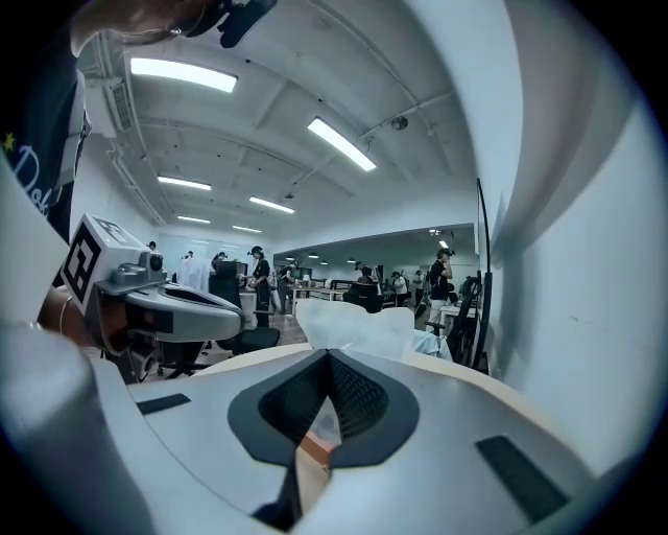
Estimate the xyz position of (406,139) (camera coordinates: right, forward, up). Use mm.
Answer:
(1179, 1872, 2013)

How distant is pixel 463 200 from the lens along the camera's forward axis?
209.6cm

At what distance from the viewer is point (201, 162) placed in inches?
106.66

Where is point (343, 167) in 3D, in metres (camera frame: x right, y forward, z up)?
(0.291, 2.996, 2.175)

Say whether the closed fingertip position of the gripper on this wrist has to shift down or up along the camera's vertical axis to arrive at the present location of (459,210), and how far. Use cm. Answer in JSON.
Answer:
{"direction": "up", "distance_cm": 107.5}

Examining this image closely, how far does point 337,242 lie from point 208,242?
14.925ft

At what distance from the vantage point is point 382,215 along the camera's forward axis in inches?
133.38

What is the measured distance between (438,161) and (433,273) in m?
2.05

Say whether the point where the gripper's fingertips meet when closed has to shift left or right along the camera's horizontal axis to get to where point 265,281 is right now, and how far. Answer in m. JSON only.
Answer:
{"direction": "left", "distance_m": 1.186}

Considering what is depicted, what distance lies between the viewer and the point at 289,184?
13.002 ft

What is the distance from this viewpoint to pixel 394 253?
5.40 m

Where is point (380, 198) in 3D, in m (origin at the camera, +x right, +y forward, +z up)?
(1.193, 3.444, 1.704)

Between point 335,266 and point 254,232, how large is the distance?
321.8 centimetres

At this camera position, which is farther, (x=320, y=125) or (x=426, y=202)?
(x=426, y=202)

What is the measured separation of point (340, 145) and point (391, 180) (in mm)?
1887

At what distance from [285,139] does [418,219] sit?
2883 mm

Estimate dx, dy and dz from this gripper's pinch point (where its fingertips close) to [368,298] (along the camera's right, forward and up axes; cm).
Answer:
(47.8, 175.5, -29.7)

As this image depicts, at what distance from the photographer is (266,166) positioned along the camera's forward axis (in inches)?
125.56

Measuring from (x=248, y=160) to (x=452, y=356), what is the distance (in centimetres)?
474.0

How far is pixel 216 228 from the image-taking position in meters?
4.84

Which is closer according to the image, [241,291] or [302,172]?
[241,291]

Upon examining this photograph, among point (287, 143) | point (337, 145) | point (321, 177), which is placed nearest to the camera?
point (337, 145)

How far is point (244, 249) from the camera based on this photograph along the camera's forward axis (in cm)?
507.6

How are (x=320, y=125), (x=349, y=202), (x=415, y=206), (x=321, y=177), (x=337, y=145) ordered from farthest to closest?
(x=349, y=202), (x=321, y=177), (x=415, y=206), (x=337, y=145), (x=320, y=125)

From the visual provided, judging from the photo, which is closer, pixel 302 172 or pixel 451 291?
pixel 451 291

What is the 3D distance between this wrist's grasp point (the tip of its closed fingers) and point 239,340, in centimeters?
137.8

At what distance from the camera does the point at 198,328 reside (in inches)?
4.27
